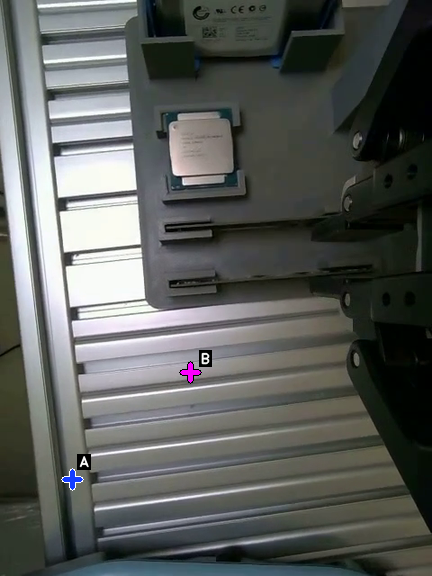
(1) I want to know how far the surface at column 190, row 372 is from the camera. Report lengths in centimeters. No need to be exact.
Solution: 26
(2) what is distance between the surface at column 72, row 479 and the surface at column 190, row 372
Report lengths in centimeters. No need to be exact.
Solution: 12
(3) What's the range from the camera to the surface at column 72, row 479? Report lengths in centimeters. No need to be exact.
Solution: 26
